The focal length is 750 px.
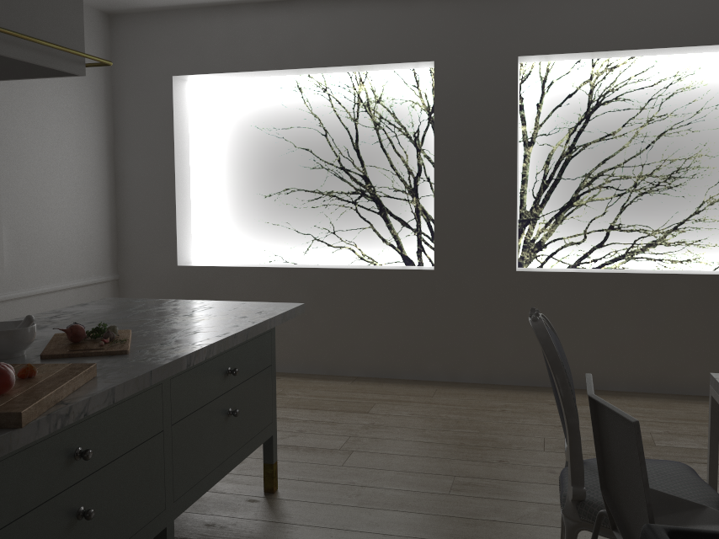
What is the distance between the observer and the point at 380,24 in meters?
4.53

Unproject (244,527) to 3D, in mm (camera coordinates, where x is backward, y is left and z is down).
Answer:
(-2582, 397, 890)

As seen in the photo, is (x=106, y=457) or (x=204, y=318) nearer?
(x=106, y=457)

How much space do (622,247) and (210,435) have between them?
10.7ft

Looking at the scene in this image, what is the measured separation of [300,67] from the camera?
15.4 feet

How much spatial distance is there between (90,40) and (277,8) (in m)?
1.23

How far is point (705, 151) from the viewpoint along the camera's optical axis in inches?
178

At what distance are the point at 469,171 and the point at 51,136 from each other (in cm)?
250

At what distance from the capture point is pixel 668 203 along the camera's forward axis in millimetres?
4612

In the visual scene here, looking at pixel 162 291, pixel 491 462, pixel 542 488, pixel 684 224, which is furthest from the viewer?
pixel 162 291

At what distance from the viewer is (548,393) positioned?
432cm

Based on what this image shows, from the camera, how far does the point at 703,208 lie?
15.0 feet

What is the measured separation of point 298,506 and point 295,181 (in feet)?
9.36

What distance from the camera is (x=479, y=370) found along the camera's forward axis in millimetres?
4582

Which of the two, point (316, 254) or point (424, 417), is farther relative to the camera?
point (316, 254)

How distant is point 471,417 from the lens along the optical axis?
3.87 meters

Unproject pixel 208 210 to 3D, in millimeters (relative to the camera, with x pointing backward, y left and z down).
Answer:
(-5366, 1092, -423)

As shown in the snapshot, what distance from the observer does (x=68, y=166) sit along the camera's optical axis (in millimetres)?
4571

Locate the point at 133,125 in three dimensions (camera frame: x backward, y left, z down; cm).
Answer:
(-500, 153, -97)

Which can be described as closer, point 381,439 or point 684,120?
point 381,439

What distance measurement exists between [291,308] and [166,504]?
3.00 feet

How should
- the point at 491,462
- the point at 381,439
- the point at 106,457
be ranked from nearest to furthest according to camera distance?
the point at 106,457, the point at 491,462, the point at 381,439

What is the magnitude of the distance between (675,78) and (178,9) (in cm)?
316
